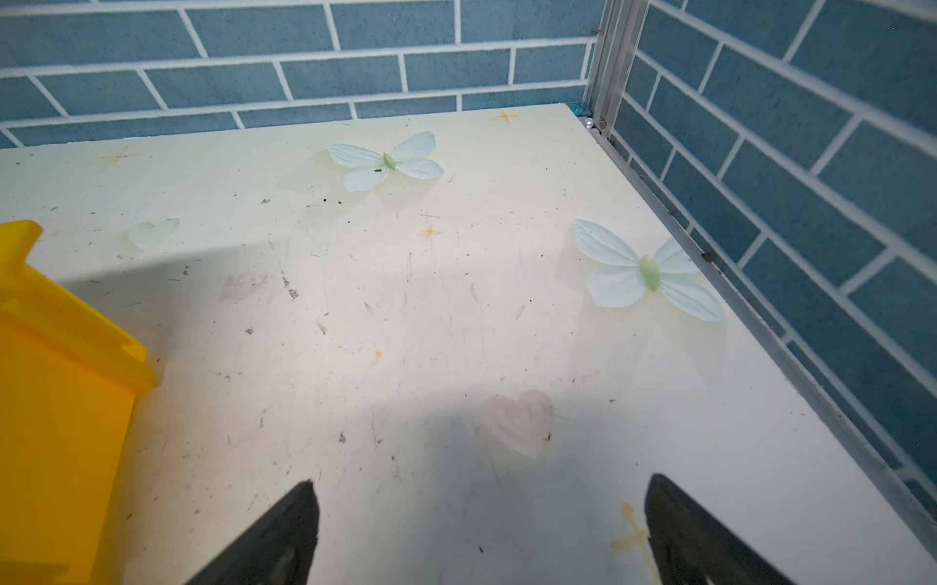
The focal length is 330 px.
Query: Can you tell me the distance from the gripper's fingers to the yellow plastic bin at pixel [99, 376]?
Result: 6.8 inches.
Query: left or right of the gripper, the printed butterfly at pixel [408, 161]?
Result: Left.
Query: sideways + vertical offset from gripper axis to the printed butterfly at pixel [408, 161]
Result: 2.3 inches left and 2.2 inches up.
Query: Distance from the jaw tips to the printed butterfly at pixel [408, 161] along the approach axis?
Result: 10.8 inches.
